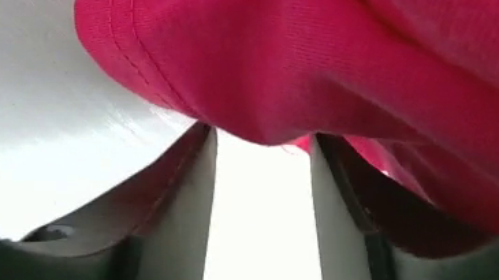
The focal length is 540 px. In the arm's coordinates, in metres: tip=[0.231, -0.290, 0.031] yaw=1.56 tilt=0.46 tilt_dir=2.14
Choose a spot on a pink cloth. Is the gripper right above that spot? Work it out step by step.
Pink cloth: at (475, 8)
Where the gripper would land: (238, 92)
Error right in the image ≈ 0.014 m
Error up in the image ≈ 0.063 m
Image right, in the arm's axes = (cos(yaw), sin(yaw)) = (cos(1.56), sin(1.56)) = (0.011, 1.000)
Image up, in the arm's axes = (-sin(yaw), cos(yaw)) = (-1.000, 0.011)
Move = error right * image right + error up * image up = 0.014 * (0.011, 1.000) + 0.063 * (-1.000, 0.011) = (-0.063, 0.015) m
Goal = tip + move = (0.231, -0.290) + (-0.063, 0.015) = (0.168, -0.275) m
Distance to move = sqrt((-0.063)^2 + 0.015^2) = 0.065 m
Lined up (within 0.02 m)? 0.065 >= 0.02, so no
